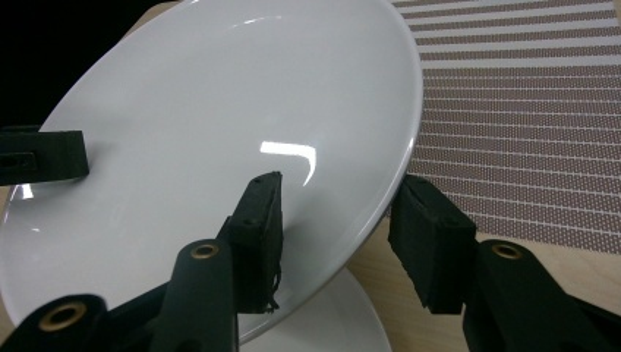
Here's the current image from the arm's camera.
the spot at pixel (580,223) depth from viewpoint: 0.185 m
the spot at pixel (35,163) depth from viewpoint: 0.145 m
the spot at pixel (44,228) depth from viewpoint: 0.135 m
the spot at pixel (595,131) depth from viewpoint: 0.212 m
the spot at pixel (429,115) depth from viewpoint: 0.258 m
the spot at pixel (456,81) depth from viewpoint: 0.269 m
